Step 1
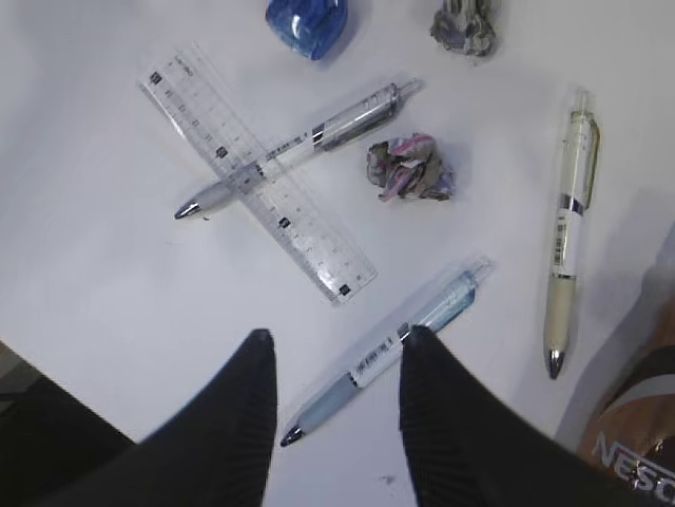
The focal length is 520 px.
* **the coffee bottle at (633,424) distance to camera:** 23.3cm
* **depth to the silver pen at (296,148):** 27.8cm
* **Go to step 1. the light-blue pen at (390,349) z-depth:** 27.7cm
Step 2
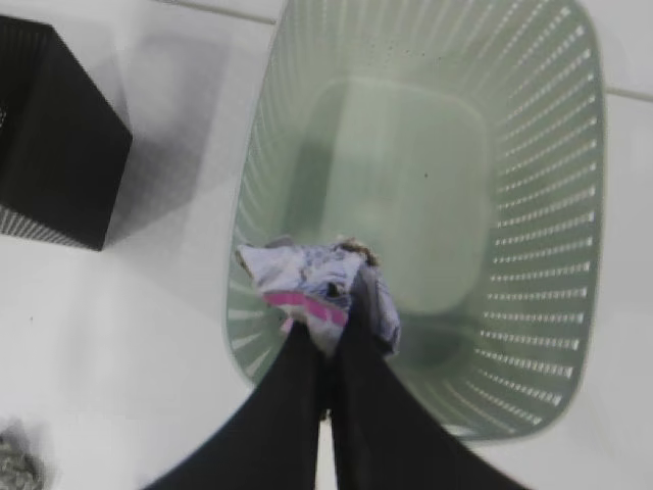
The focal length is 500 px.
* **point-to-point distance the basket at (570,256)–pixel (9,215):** 24.2cm
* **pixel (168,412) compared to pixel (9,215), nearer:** pixel (9,215)
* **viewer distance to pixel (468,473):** 6.2cm
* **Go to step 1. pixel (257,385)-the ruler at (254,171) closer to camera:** pixel (257,385)
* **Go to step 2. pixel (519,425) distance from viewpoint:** 20.5cm
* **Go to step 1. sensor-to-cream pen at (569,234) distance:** 26.5cm
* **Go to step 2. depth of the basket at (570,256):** 23.1cm
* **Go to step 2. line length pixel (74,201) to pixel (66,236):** 1.7cm
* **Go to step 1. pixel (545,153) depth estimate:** 27.4cm
